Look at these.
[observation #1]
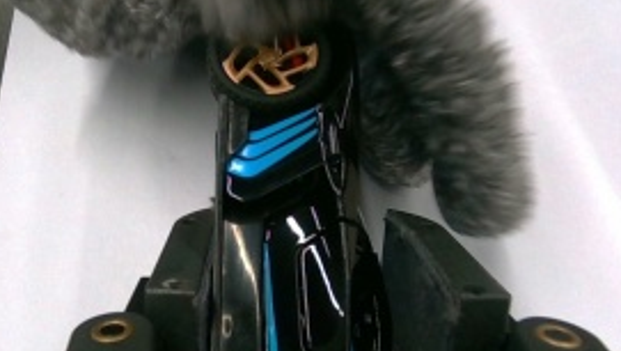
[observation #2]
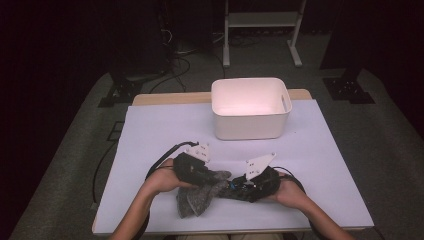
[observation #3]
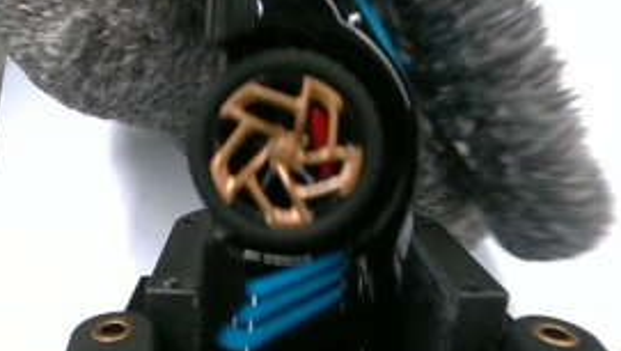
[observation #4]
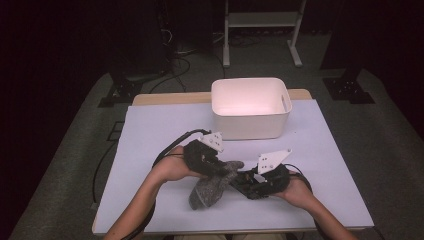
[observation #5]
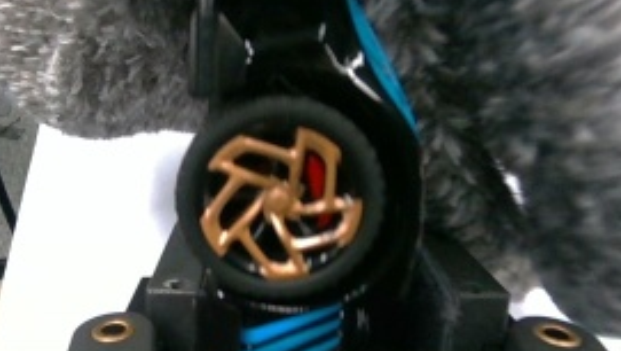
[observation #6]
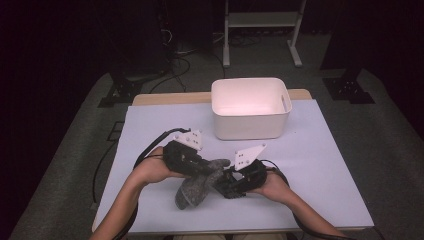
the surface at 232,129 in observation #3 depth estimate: 2.7 inches
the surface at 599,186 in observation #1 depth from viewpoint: 7.4 inches
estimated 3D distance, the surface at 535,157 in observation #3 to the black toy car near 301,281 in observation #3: 2.3 inches
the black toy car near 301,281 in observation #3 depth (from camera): 2.8 inches
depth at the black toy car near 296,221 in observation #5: 2.7 inches
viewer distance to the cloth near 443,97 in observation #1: 4.7 inches
